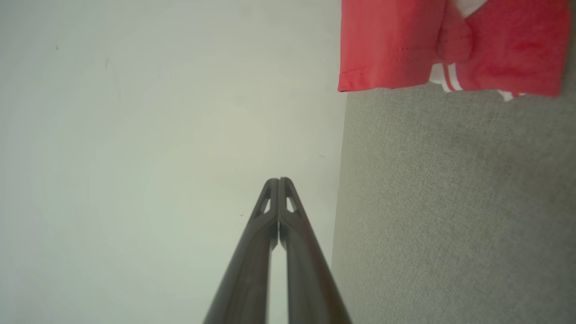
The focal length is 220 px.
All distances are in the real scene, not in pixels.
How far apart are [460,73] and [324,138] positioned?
0.425 metres

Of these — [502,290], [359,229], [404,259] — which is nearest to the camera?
[502,290]

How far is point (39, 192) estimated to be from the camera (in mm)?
600

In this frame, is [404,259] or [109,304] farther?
[109,304]

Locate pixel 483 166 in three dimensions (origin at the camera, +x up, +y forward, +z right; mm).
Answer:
(8, 140, 128)

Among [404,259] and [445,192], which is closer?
[445,192]

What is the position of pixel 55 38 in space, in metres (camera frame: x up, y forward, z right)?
(0.340, 0.501, -0.562)

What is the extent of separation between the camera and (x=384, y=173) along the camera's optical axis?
0.268 m

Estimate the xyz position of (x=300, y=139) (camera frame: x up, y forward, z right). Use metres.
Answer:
(0.104, 0.581, 0.033)

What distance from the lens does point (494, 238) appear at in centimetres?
13.4

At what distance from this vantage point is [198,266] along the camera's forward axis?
28.81 inches

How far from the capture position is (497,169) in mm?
131

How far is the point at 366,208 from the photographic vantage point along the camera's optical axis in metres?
0.324

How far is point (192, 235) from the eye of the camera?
2.263ft

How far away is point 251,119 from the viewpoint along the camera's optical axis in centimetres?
56.3

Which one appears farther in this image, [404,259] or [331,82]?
[331,82]

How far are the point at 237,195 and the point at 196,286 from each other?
387 mm

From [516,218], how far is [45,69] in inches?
34.92

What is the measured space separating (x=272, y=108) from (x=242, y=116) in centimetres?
7.9

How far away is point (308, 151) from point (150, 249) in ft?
1.946

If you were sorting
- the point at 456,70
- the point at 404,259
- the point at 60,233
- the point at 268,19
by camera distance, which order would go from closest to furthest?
the point at 456,70, the point at 404,259, the point at 268,19, the point at 60,233

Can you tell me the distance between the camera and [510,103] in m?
0.122

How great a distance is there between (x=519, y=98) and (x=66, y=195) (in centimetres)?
90.1
